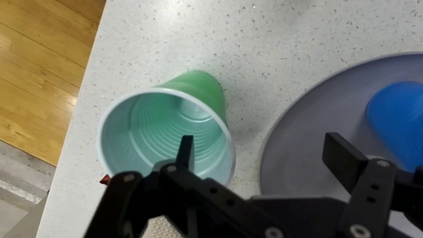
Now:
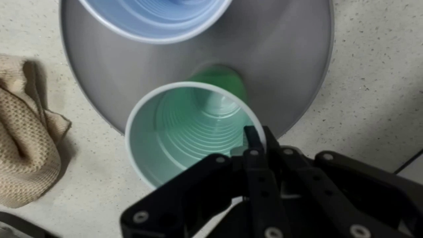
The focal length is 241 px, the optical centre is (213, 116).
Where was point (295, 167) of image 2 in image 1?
on the gripper
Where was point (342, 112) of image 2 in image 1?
out of view
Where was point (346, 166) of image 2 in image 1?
on the gripper
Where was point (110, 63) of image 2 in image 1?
[289, 172]
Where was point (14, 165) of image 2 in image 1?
out of view
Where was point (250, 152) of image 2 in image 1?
on the gripper
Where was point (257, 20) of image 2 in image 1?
out of view
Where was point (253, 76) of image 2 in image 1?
out of view
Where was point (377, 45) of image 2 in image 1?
out of view
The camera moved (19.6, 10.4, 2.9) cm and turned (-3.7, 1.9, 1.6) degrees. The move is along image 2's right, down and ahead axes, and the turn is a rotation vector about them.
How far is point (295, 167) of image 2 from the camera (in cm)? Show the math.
Same point in image 1: it moves with the camera, so can't triangulate
Estimated depth ≈ 11.1 cm
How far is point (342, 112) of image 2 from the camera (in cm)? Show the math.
Same point in image 1: out of view, so can't triangulate
Estimated depth ≈ 27.5 cm
